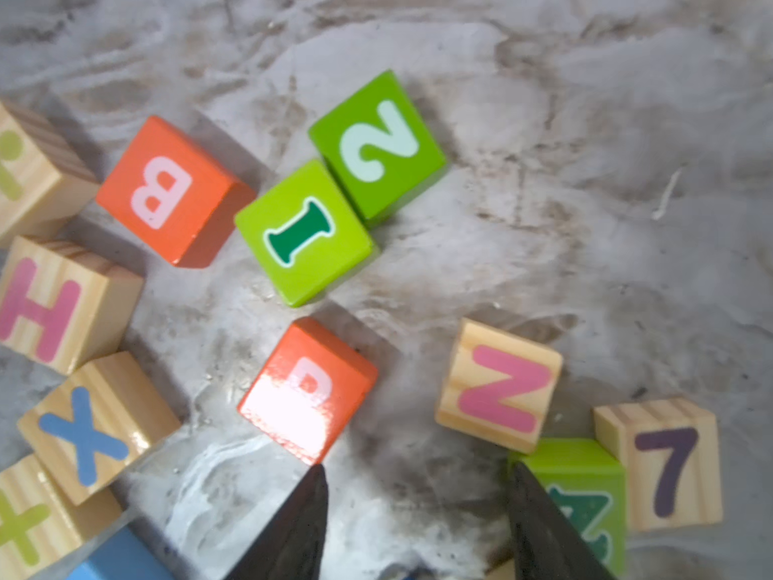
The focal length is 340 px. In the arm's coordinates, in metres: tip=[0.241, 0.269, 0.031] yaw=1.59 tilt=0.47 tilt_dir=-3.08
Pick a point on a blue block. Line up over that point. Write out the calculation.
Blue block: at (120, 568)
Spot straight below the gripper: (421, 455)
Offset right in the image ≈ -0.093 m
Offset up in the image ≈ -0.030 m
Image right, in the arm's axes = (cos(yaw), sin(yaw)) = (cos(1.59), sin(1.59)) = (-0.019, 1.000)
Image up, in the arm's axes = (-sin(yaw), cos(yaw)) = (-1.000, -0.019)
Move = offset right × image right + offset up × image up = -0.093 × (-0.019, 1.000) + (-0.030) × (-1.000, -0.019) = (0.032, -0.092) m
Target = tip + move = (0.241, 0.269) + (0.032, -0.092) = (0.273, 0.177) m
Length of the move = √(0.032² + (-0.092)²) = 0.097 m
Lined up already (within 0.02 m)? 0.097 ≥ 0.02, so no
